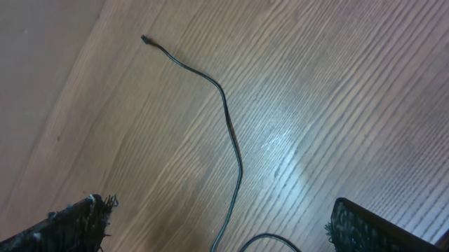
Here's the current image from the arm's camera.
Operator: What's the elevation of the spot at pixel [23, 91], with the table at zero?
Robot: Its height is 0.071 metres.
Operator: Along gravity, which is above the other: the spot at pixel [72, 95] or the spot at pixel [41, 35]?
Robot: The spot at pixel [41, 35] is higher.
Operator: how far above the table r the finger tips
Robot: I'd estimate 0.262 metres.
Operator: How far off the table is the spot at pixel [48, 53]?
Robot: Its height is 0.061 metres.
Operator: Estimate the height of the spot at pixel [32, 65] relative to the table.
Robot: It's 0.077 metres up.
